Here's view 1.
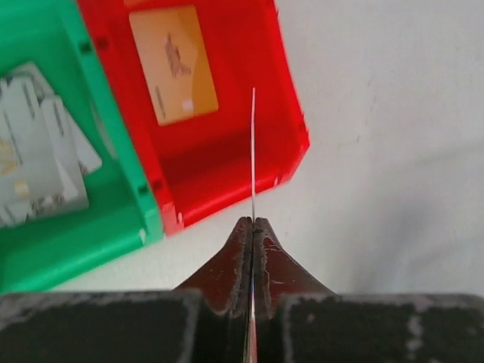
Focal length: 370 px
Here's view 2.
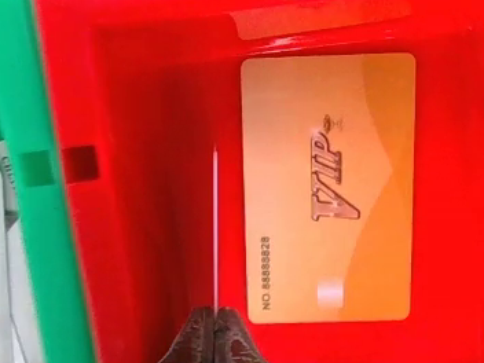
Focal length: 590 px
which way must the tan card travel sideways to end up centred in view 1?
right

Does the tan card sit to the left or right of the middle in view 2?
right

